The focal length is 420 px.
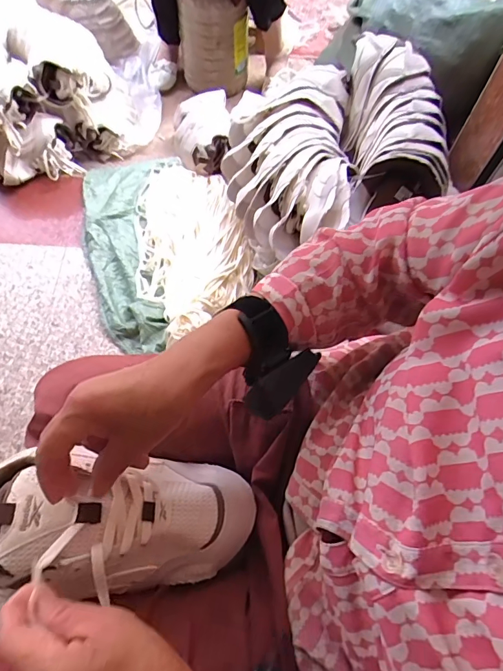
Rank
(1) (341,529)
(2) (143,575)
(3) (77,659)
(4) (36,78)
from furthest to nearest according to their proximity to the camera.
1. (4) (36,78)
2. (2) (143,575)
3. (1) (341,529)
4. (3) (77,659)

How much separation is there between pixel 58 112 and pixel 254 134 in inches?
24.33

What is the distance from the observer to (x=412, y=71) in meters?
0.824

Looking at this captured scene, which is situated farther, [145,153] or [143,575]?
[145,153]

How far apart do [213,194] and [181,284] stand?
0.908 ft

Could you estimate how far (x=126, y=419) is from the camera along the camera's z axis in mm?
291

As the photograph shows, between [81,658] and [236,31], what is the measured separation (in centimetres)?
143.0

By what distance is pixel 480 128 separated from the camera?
34.00 inches

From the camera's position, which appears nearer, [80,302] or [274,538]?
[274,538]

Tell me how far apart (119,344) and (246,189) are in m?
0.421

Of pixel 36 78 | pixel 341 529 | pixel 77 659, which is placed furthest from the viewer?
pixel 36 78

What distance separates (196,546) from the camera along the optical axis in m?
0.355

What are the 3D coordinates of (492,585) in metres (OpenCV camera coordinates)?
(0.131, 0.135, 0.227)

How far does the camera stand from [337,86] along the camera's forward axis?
87.2 centimetres

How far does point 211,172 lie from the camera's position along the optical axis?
1.045 meters

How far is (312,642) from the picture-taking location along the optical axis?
1.066ft

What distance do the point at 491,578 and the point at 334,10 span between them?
233.9 centimetres

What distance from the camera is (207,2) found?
43.83 inches

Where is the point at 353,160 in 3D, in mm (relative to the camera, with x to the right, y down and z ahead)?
(219, -374, 898)

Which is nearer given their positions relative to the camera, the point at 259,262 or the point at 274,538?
the point at 274,538

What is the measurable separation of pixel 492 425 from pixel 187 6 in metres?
1.368

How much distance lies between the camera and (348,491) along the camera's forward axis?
1.032 feet

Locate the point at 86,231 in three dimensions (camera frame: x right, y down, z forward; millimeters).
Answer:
(-396, -249, 1008)
